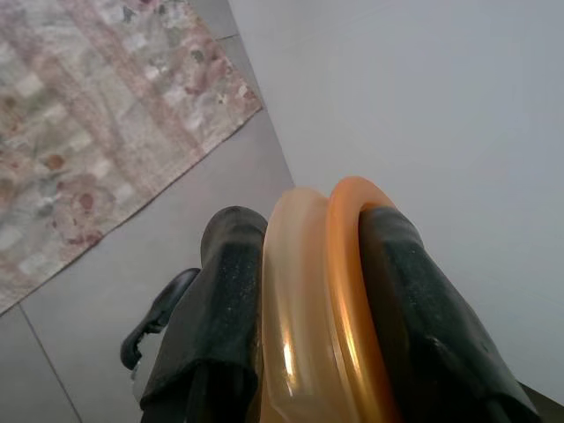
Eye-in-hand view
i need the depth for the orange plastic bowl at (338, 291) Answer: 6.6 cm
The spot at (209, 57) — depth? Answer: 63.3 cm
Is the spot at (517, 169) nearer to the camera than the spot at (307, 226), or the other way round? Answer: The spot at (307, 226)
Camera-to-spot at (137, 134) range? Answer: 60.6 cm
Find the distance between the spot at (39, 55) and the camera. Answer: 55.4 cm
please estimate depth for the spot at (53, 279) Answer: 58.5 cm
